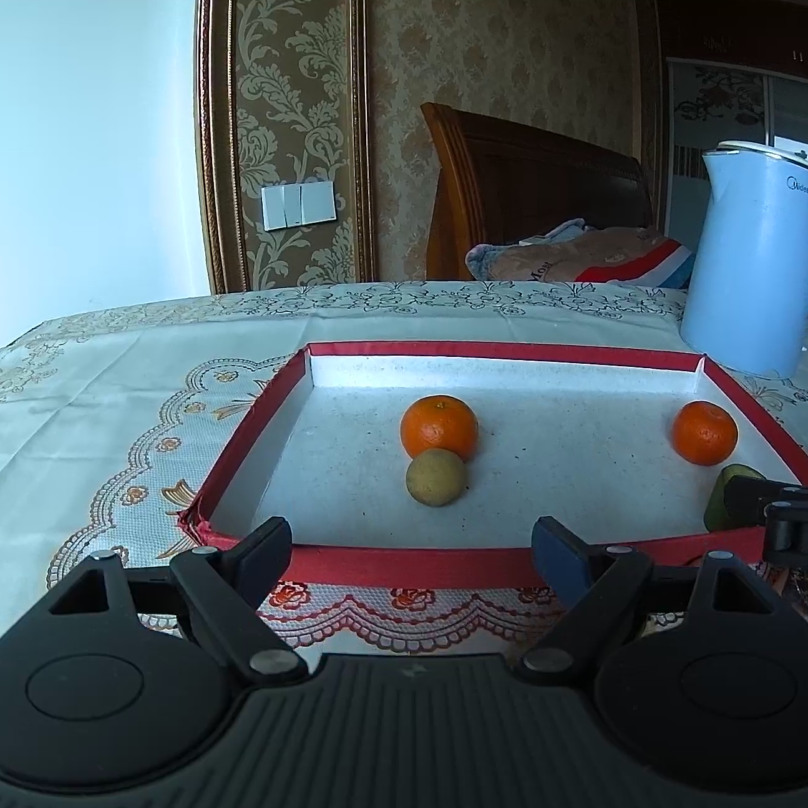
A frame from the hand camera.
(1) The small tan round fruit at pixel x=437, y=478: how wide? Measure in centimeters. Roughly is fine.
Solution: It's about 3 cm across.
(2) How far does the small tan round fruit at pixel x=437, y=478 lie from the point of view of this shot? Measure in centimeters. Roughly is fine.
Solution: Roughly 22 cm.
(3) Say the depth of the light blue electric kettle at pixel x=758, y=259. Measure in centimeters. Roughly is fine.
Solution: Somewhere near 34 cm.
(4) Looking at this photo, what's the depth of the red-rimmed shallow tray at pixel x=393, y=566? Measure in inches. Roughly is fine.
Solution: Its depth is about 7 in.
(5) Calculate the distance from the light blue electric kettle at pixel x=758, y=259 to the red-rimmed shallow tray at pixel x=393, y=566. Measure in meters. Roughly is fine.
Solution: Around 0.43 m.
